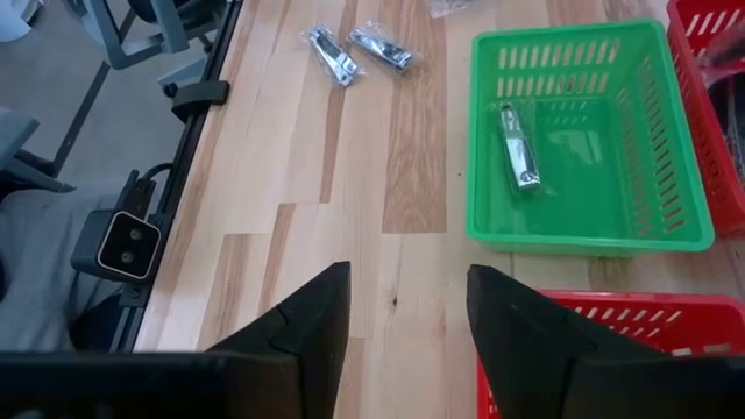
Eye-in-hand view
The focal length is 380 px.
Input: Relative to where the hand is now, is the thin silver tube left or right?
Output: right
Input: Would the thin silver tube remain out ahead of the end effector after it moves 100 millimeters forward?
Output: yes
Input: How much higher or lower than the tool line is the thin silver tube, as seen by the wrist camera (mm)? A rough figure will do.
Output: up by 4 millimeters
